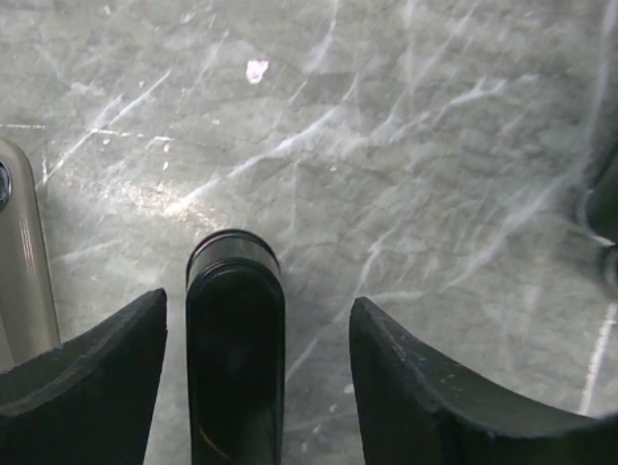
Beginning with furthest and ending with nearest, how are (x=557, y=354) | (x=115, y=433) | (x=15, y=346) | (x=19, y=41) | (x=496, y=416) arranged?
(x=557, y=354) → (x=19, y=41) → (x=15, y=346) → (x=115, y=433) → (x=496, y=416)

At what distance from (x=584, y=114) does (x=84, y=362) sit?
228 millimetres

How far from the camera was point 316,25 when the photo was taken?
21.8cm

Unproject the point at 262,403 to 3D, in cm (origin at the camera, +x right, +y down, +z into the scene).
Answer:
(-1.3, 4.6, 13.9)

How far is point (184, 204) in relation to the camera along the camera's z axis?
0.671ft

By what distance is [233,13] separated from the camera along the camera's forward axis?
0.697 feet

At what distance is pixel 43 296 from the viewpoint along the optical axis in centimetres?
18.9

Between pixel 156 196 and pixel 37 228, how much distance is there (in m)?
0.047

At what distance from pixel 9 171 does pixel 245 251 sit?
10.7 centimetres

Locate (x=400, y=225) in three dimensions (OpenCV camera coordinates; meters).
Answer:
(0.037, -0.003, 0.218)

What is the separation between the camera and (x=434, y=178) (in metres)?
0.221

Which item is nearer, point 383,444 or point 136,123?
point 383,444

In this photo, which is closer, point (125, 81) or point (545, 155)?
point (125, 81)

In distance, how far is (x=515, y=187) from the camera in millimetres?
227

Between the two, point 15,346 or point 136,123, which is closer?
point 15,346

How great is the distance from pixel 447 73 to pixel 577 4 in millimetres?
69

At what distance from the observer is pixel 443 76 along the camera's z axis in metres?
0.225

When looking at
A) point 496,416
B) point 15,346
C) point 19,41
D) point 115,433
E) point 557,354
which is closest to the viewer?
point 496,416

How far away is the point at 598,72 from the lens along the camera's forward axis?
23.6cm

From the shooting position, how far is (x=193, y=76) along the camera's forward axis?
8.20 inches

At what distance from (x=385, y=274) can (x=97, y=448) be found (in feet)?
0.475

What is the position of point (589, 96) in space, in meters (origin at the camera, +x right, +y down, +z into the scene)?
(0.123, -0.060, 0.235)

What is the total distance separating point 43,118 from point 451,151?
16.7 cm
